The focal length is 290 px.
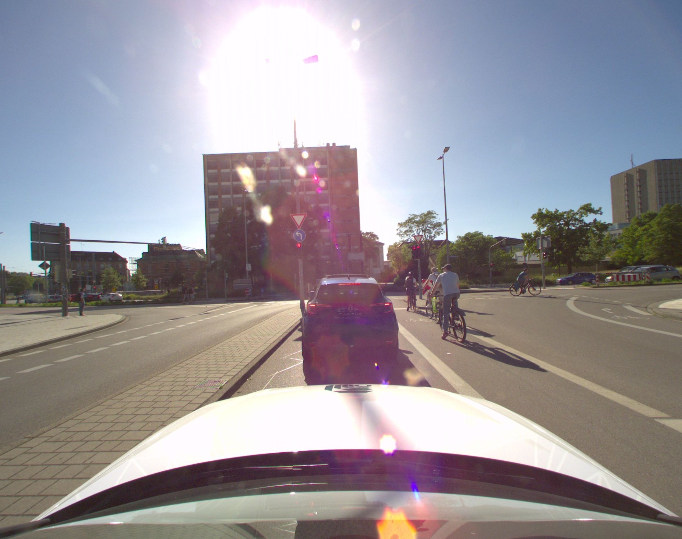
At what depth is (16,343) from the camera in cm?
864

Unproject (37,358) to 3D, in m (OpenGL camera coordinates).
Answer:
(-6.99, -2.03, -6.63)

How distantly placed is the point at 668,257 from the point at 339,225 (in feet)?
211

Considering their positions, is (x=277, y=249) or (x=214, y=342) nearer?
(x=214, y=342)

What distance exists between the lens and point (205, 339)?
25.3 feet

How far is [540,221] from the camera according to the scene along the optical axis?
155ft

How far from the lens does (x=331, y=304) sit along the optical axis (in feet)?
16.3

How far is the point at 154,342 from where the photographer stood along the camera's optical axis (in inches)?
302

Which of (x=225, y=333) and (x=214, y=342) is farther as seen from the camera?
(x=225, y=333)

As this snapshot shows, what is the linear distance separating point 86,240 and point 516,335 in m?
26.8

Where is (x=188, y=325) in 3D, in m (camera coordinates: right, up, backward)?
(-5.65, -2.06, -10.64)

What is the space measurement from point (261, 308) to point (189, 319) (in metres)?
4.16

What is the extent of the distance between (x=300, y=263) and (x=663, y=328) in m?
48.2

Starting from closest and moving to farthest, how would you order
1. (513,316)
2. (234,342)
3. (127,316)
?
(234,342) < (513,316) < (127,316)

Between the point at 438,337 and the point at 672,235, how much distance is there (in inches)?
2461

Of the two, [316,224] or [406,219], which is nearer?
[316,224]

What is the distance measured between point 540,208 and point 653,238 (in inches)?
686

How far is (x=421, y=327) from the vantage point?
8386 mm

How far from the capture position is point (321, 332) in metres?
4.90

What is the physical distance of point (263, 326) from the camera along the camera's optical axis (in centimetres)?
857

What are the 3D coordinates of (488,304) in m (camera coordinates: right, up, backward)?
(7.28, -1.70, -14.11)

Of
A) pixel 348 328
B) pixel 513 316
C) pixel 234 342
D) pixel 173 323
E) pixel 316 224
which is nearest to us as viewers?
pixel 348 328

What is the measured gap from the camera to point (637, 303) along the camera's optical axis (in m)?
11.8
